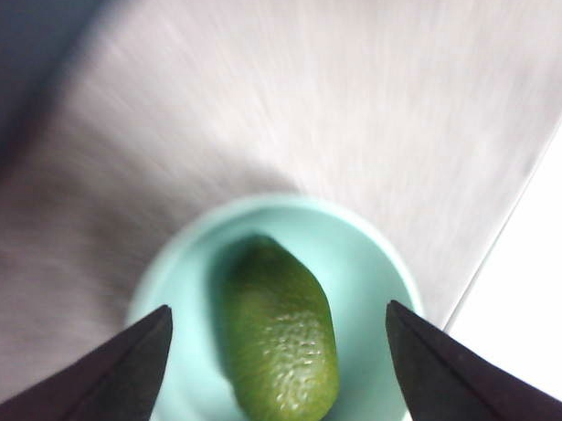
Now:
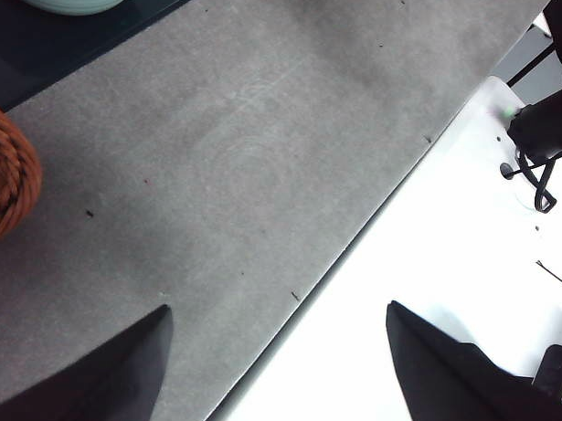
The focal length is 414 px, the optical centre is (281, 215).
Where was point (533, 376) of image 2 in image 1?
out of view
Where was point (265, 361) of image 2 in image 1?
out of view
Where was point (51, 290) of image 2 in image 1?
out of view
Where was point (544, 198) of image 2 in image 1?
out of view
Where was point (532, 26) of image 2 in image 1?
out of view
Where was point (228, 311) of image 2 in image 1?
out of view
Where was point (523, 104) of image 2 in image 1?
out of view
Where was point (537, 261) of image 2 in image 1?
out of view
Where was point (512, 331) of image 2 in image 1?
out of view
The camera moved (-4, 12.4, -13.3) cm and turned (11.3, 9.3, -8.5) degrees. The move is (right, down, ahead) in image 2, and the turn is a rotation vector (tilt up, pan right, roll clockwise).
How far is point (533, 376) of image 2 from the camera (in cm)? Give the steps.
In image 1: out of view, so can't triangulate
Depth by eye: about 39.4 cm
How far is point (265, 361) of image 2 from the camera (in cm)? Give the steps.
In image 1: out of view, so can't triangulate
Depth by eye: about 29.8 cm
